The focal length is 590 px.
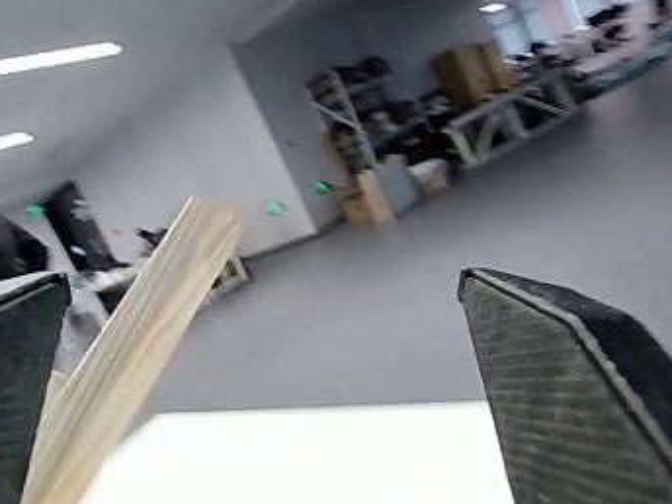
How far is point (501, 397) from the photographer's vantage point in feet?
0.307

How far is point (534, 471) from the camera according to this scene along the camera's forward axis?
8.4 cm

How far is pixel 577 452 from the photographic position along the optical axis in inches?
2.85

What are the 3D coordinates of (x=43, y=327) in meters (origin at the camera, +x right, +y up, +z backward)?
(-0.045, -0.012, -0.087)

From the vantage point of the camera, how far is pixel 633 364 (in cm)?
6.8

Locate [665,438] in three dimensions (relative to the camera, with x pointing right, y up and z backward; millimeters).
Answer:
(30, -17, -60)

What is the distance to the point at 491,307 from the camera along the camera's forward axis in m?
0.094

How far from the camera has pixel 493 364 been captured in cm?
9.5

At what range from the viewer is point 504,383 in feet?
0.299

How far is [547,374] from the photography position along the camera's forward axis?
78mm

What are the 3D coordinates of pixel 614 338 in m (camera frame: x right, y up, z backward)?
(0.030, -0.010, -0.071)

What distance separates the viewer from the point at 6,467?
0.073 metres
